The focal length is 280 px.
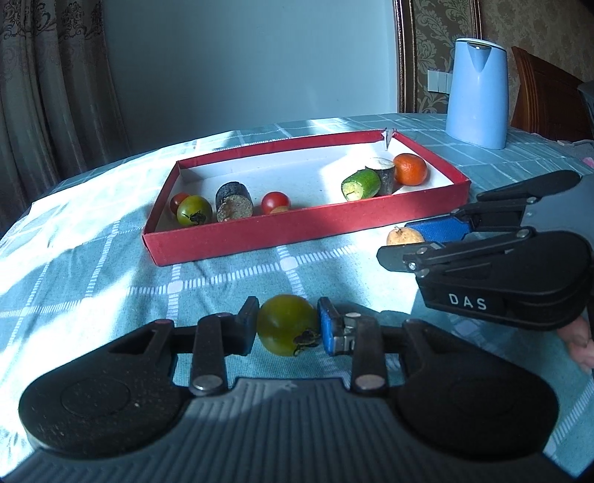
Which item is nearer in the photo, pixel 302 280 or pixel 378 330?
pixel 378 330

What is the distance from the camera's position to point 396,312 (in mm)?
164

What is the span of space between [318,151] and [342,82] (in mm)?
800

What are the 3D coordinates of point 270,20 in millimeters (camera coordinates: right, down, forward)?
(-73, -843, 844)

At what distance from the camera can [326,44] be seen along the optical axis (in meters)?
0.90

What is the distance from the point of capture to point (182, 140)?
1.12 meters

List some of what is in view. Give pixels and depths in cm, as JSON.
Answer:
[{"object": "orange", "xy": [409, 169], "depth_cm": 28.7}, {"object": "green tomato", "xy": [285, 322], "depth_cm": 12.6}, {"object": "red tray", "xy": [297, 229], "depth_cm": 22.3}, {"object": "blue kettle", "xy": [477, 93], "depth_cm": 40.4}]

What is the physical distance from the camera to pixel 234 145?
1.636ft

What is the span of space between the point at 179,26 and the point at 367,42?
76.8cm

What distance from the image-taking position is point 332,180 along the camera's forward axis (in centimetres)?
32.3

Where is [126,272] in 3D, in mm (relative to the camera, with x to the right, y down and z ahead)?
(-144, 32, 214)

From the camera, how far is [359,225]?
233 mm

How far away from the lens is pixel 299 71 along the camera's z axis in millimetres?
965

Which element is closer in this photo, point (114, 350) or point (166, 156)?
point (114, 350)

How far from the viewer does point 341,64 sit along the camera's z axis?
941 millimetres

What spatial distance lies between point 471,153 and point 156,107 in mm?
1181

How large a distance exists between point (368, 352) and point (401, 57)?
43.14 inches

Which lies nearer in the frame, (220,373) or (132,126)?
(220,373)
